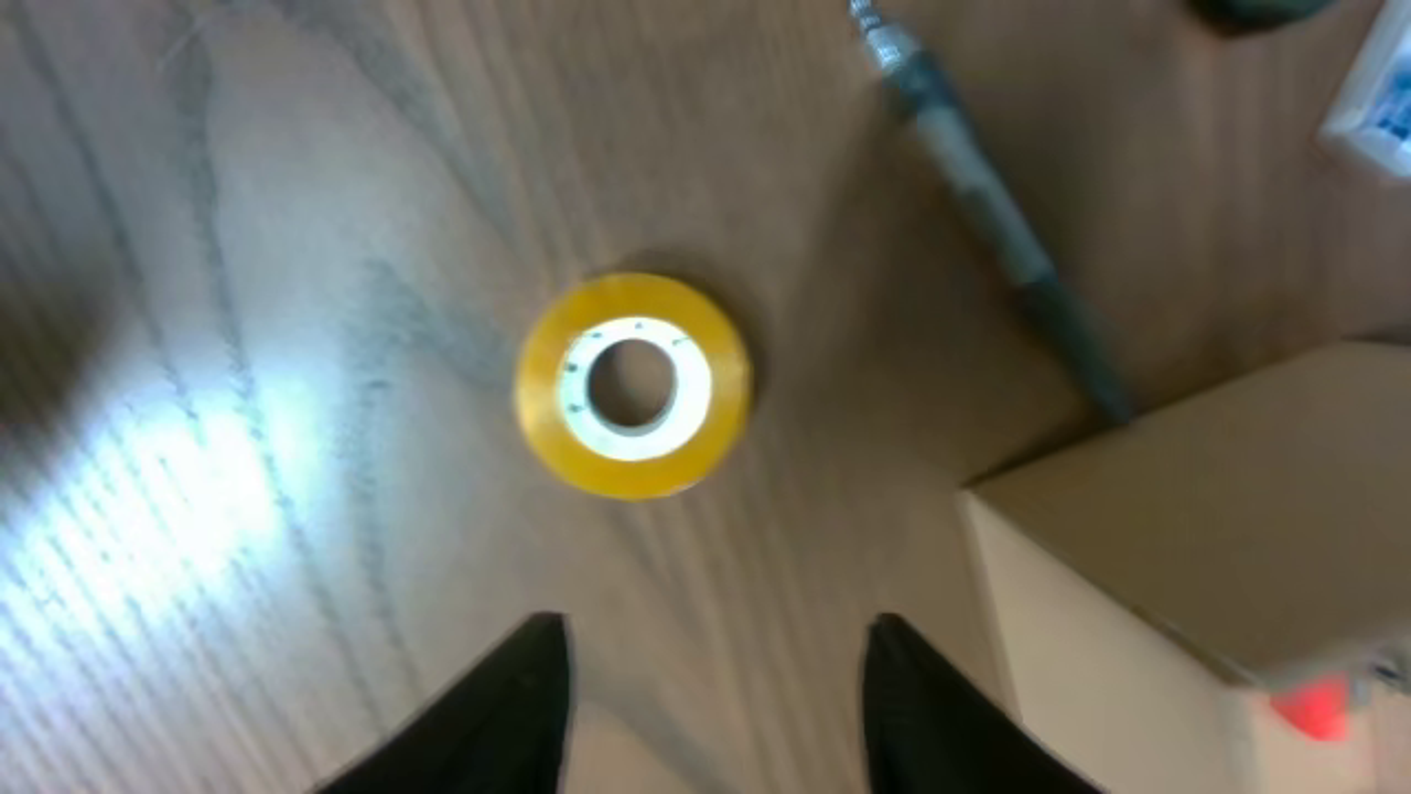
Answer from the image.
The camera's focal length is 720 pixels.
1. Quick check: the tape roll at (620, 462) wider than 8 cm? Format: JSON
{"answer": false}
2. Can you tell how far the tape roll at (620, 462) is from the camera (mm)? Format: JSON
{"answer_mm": 177}
